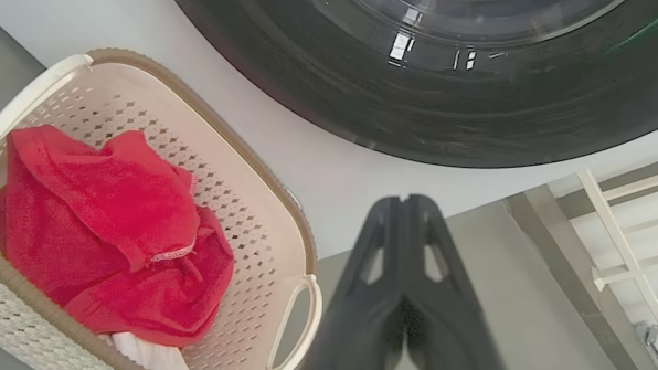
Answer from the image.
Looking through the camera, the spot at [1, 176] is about 40 centimetres away.
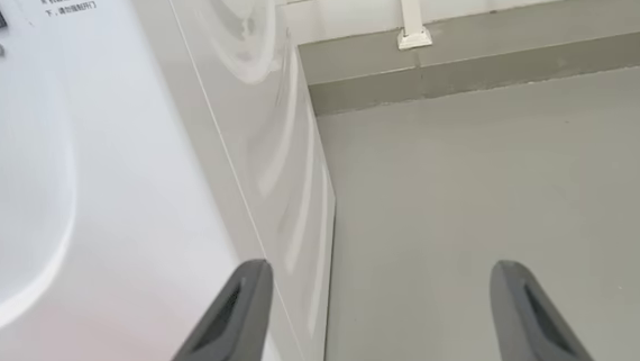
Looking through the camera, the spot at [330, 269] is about 73 centimetres away.
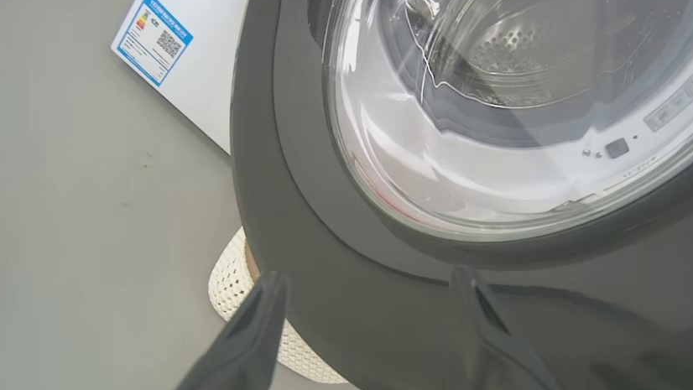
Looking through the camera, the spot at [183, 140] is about 60 centimetres away.
